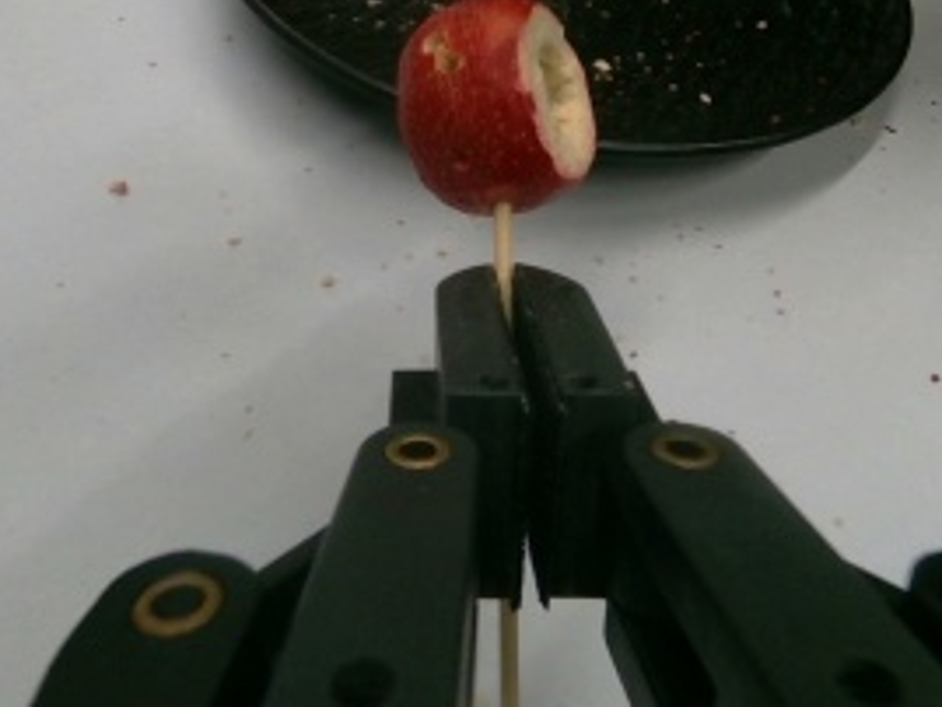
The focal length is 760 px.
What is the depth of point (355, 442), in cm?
14.4
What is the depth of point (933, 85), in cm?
23.5
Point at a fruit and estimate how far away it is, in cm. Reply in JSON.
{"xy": [492, 85], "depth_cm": 9.2}
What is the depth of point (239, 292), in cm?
16.3
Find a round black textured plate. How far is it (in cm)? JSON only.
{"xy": [730, 1], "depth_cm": 23.4}
